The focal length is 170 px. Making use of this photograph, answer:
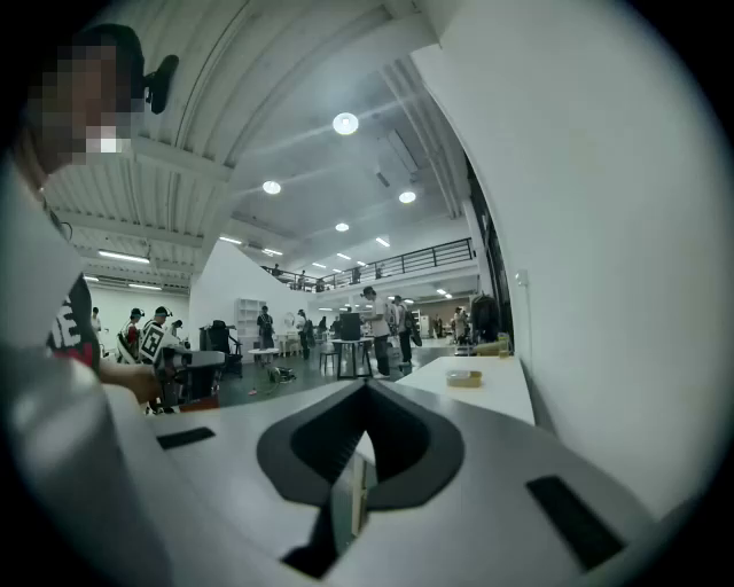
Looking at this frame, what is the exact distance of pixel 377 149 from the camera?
3.515m

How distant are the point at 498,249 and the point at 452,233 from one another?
339.7 centimetres

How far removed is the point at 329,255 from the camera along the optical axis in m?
6.895

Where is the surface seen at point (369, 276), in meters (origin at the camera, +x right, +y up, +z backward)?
(0.055, 0.702, -6.807)

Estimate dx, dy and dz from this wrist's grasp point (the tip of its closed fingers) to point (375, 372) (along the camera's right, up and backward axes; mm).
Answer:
(139, -1386, -2919)

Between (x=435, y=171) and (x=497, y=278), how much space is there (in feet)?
9.990

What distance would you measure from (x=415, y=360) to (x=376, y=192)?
493.5 centimetres

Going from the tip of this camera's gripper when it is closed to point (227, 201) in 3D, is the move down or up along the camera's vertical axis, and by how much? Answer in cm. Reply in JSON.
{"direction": "up", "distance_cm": 112.1}

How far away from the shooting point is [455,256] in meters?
5.387

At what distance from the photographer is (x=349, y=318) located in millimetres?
2866

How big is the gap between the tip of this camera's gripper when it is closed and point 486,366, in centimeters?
114.7

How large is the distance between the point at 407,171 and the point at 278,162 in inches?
138.77

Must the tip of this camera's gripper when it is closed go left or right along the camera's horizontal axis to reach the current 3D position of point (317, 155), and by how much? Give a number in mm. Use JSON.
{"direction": "left", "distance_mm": 1299}

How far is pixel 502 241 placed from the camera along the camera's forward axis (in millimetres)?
1053

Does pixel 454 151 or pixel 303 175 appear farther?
pixel 303 175

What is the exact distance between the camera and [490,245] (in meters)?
3.129

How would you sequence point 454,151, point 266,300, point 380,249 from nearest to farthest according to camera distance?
point 454,151
point 266,300
point 380,249

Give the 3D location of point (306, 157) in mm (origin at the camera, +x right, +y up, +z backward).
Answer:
(-1585, 3523, -3595)

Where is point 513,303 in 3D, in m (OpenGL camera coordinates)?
(1.044, -0.063, -1.027)

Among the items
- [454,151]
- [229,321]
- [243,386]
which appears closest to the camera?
[243,386]

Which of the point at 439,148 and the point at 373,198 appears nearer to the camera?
the point at 439,148

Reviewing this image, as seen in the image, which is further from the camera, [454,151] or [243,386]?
[454,151]

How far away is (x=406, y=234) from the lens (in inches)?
250.91

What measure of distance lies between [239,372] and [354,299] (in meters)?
4.526

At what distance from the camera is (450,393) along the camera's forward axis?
62.0cm

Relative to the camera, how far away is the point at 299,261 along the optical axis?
7.093m

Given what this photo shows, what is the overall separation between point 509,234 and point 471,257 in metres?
4.996
